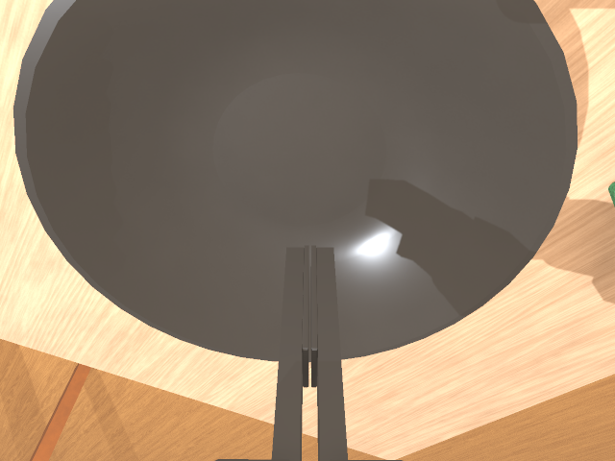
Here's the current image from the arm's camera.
[request] Tell me the distance from the camera to the bowl at <296, 154>. Give it in centimeters. Number only.
[reply] 16.2
[request] Checking: how far is the spot at pixel <201, 91> from my camera right now, in centimeters? Number only.
[reply] 14.3
[request] I'd like to know the distance between the spot at pixel <511, 351> and the bowl at <296, 154>. Give it in centimeters. Number only.
[reply] 21.7
